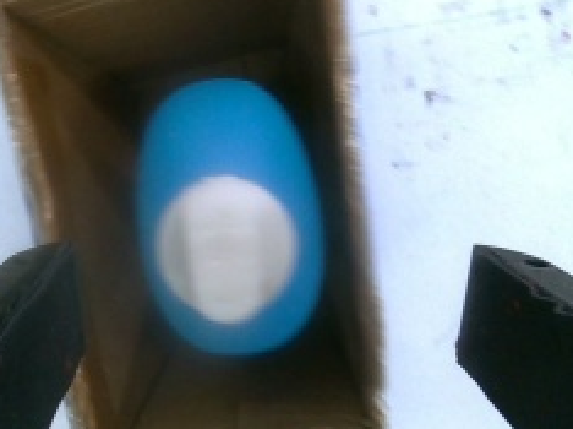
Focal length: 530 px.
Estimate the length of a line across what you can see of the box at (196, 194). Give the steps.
Physical span ≈ 9.6 cm
Edges: (43, 220), (355, 169)
Span in the image = sqrt((355 - 43)^2 + (220 - 169)^2) = 316 px
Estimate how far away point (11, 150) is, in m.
0.333
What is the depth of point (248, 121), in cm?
15.5
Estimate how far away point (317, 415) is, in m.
0.170
